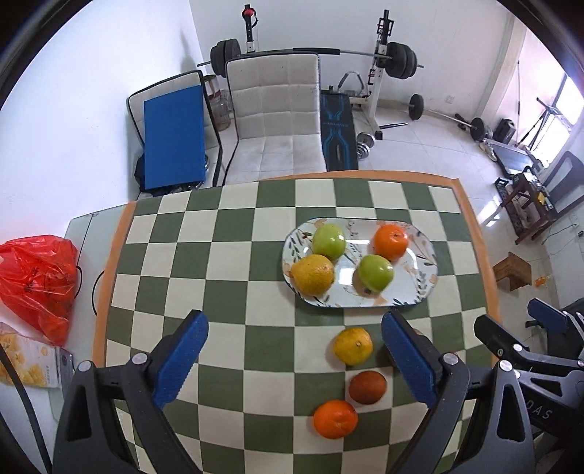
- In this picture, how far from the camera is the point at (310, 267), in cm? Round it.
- About 31 cm from the camera.
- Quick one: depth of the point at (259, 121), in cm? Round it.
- Looks like 93 cm.
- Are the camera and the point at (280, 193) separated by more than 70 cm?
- no
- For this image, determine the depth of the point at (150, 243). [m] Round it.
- It's 0.42 m away.
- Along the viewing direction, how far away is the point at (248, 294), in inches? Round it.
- I'd say 15 in.
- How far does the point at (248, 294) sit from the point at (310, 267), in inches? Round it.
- Close to 5 in.
